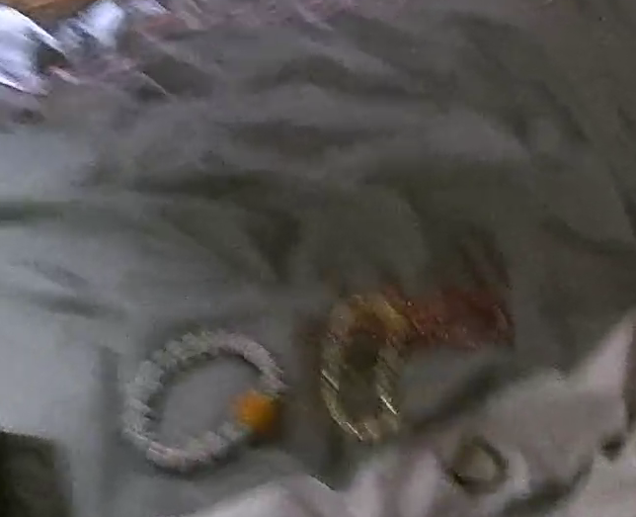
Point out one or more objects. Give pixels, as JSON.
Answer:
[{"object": "gold chain", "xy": [358, 371]}, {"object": "white bead bracelet", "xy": [202, 407]}]

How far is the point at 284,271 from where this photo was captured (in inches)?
12.24

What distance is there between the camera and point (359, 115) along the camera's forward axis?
0.420 m

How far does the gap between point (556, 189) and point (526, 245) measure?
33 millimetres

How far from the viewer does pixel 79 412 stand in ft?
0.772

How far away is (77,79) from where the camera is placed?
51.1cm

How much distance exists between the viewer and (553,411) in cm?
22.8

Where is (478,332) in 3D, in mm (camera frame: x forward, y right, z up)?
(277, 75, -33)

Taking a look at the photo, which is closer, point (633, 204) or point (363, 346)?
point (363, 346)

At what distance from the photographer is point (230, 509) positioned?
0.634 ft

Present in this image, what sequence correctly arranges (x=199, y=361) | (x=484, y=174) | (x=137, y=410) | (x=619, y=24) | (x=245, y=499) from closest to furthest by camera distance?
1. (x=245, y=499)
2. (x=137, y=410)
3. (x=199, y=361)
4. (x=484, y=174)
5. (x=619, y=24)

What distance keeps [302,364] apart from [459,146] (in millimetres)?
193

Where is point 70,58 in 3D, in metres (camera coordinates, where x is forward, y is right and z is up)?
(0.564, -0.248, 0.214)

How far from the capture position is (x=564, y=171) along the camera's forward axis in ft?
1.245

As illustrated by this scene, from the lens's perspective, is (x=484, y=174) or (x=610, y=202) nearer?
(x=484, y=174)

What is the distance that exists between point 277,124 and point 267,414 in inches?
8.90

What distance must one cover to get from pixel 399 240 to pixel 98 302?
152 mm

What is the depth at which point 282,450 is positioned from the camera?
0.222 m
